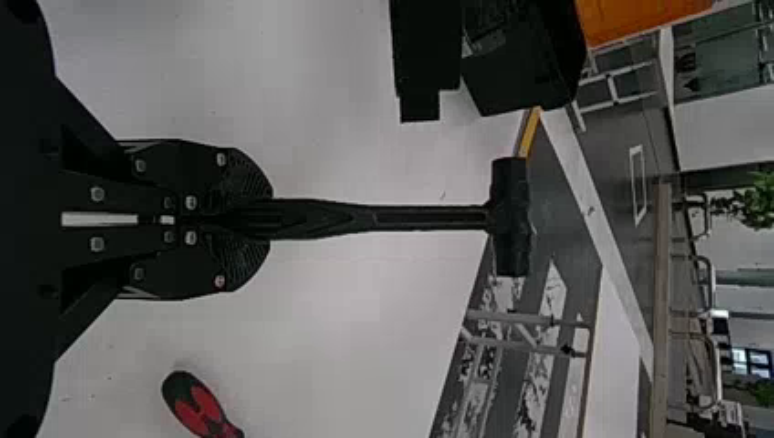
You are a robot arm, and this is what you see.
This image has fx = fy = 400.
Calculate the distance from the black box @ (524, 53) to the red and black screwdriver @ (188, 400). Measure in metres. 0.562 metres
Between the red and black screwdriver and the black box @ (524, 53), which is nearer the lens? The red and black screwdriver
